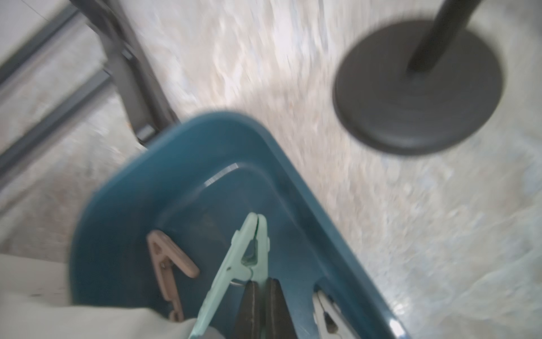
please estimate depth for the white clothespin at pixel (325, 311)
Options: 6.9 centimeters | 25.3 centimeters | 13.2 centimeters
13.2 centimeters

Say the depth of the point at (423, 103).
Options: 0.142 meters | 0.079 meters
0.142 meters

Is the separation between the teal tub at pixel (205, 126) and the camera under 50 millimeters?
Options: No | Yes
No

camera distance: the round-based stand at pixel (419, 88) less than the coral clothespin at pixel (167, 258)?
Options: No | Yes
Yes

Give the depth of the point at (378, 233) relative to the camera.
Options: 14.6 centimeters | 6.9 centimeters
14.6 centimeters

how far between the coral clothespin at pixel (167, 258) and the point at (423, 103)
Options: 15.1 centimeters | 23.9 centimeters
23.9 centimeters

